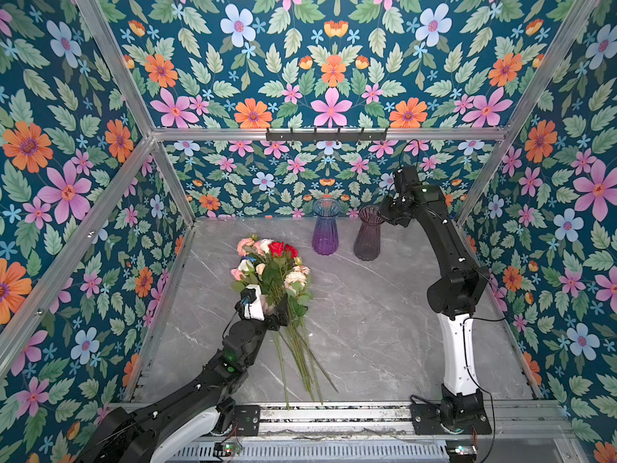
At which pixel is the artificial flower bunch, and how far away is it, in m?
(273, 269), 0.967 m
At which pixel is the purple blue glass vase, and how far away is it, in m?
(325, 227), 0.970 m
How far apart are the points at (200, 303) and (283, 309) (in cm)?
40.0
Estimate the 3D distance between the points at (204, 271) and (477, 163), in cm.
109.6
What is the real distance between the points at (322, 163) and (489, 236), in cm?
69.4
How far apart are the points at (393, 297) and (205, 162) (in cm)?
83.7
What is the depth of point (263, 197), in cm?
117.7
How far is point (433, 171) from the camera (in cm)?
108.1
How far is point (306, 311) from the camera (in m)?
0.937
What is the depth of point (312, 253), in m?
1.099
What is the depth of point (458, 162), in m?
1.052
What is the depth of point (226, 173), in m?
1.081
